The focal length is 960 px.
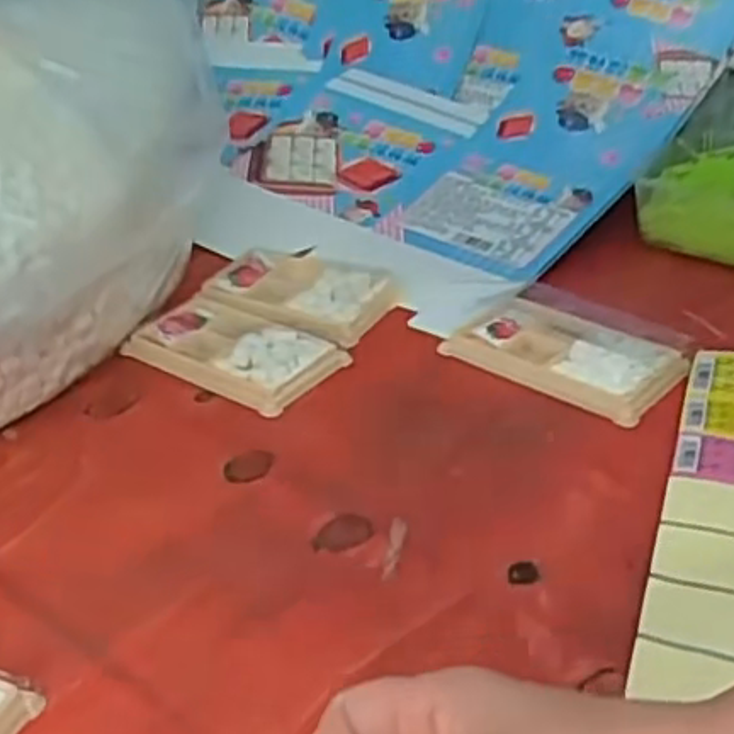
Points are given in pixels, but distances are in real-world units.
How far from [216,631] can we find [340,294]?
0.299 meters

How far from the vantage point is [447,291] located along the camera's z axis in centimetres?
68.0

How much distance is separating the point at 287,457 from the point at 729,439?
241 mm

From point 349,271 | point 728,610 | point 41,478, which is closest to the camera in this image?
point 728,610

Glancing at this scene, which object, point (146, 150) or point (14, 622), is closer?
point (14, 622)

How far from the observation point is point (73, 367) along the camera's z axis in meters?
0.585

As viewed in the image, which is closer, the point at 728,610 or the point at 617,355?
the point at 728,610

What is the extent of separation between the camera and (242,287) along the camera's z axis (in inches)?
27.12

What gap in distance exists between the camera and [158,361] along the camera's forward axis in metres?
0.618

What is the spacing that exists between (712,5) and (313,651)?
2.135ft

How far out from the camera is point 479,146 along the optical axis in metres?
0.798

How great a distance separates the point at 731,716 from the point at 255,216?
22.15 inches

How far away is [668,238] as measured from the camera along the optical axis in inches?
28.37

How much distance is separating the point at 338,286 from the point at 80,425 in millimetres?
208

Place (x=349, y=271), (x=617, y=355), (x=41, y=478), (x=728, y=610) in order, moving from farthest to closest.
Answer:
(x=349, y=271) → (x=617, y=355) → (x=41, y=478) → (x=728, y=610)

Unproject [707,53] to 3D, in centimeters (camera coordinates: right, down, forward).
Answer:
(27.4, -25.2, 80.3)

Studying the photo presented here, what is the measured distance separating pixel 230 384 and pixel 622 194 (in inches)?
13.71

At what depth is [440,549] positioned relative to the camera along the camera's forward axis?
0.470 m

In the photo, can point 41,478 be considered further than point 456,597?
Yes

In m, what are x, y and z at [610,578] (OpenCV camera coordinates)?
(0.116, 0.101, 0.456)

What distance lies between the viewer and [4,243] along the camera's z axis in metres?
0.506

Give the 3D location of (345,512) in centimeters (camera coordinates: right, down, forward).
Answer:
(-1.1, 7.5, 49.1)

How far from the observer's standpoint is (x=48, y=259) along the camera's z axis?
0.513 meters
